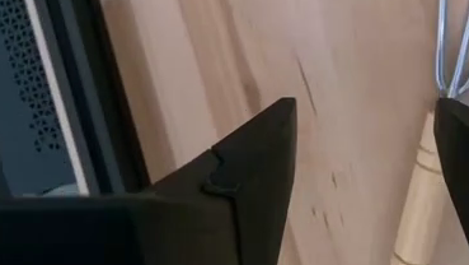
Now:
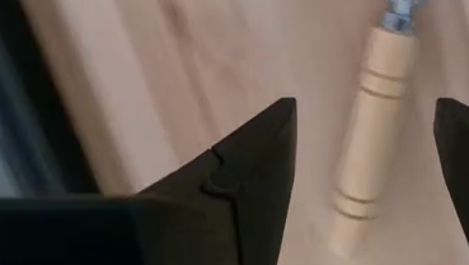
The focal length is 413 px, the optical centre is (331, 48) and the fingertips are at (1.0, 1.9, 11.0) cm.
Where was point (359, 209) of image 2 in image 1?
out of view
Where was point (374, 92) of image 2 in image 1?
[428, 168]
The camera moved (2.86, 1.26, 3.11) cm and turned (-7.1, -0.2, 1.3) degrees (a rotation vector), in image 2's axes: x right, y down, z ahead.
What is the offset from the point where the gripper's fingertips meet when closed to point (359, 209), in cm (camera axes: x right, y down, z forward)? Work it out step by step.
In image 1: out of view, so can't triangulate
Estimated depth ≈ 16.7 cm
Right of the camera = (x - centre x) · depth / focal length = (359 - 331) · 16.7 / 413 = 1.1 cm
Down from the camera = (y - centre y) · depth / focal length = (209 - 48) · 16.7 / 413 = 6.5 cm
From the fingertips = (right, down, depth) - fingertips = (1.1, 6.5, 16.7) - (1.0, 1.9, 11.0) = (0.1, 4.6, 5.7) cm
Between the fingers? no
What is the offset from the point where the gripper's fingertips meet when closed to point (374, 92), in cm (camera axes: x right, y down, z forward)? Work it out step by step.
In image 1: (428, 168)
Lens distortion: small
Corrected for the turn = (428, 168) rotated by (7.1, 0.2, -1.3) degrees = (429, 112)
Disparity in x = 429 - 374 = 55 px
Pixels from centre = 429 - 331 = 98 px
Depth = (focal length · move right - pixels from centre · move ahead) / disparity = (413 · 2.86 - 98 · 3.11) / 55 = (1181.18 - 304.78) / 55 = 876.4 / 55 = 15.9 cm
Right of the camera = (x - centre x) · depth / focal length = (374 - 331) · 15.9 / 413 = 1.7 cm
Down from the camera = (y - centre y) · depth / focal length = (92 - 48) · 15.9 / 413 = 1.7 cm
From the fingertips = (right, down, depth) - fingertips = (1.7, 1.7, 15.9) - (1.0, 1.9, 11.0) = (0.7, -0.2, 4.9) cm
Between the fingers? no
